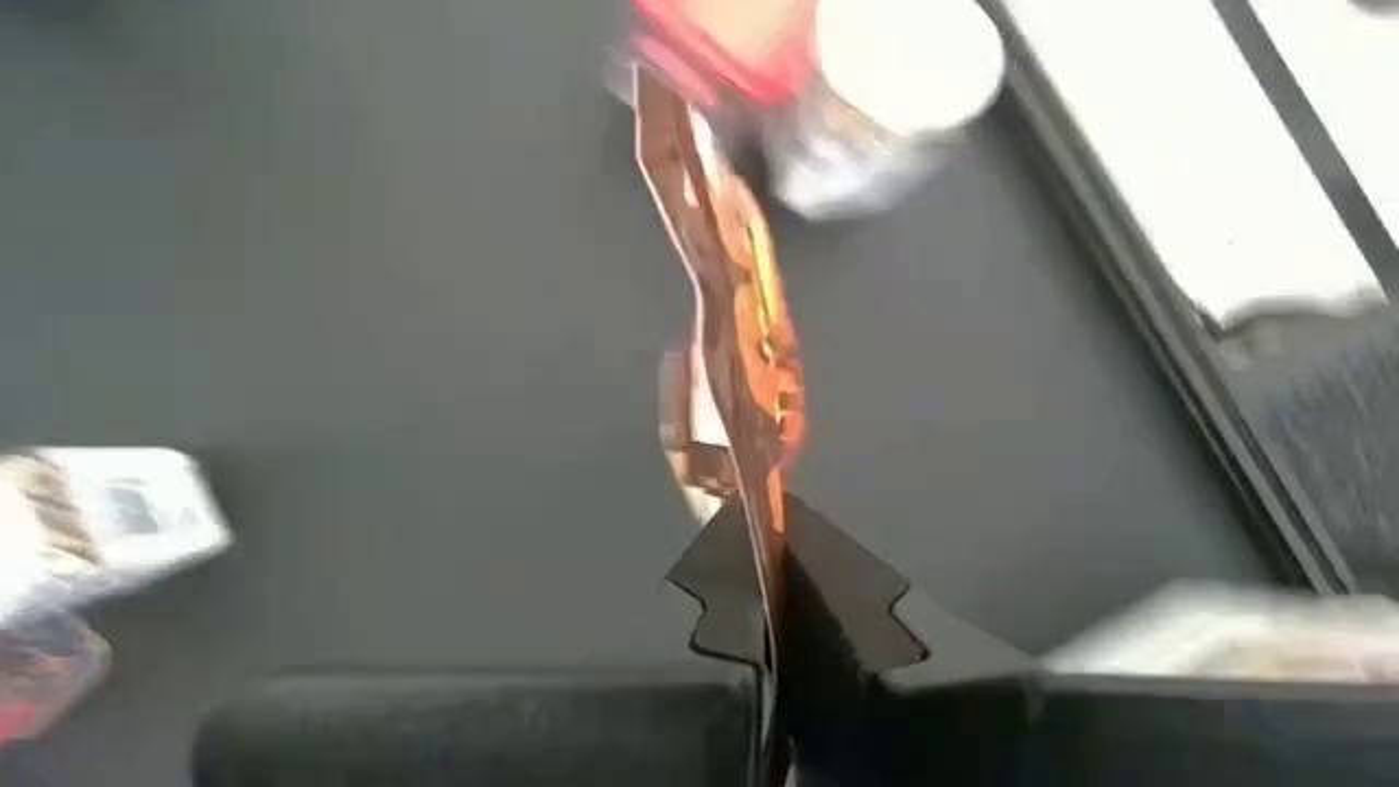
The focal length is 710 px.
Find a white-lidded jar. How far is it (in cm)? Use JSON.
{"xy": [910, 53], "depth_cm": 22.0}
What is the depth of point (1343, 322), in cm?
35.1
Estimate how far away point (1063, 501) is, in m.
0.324
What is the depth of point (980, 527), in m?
0.319
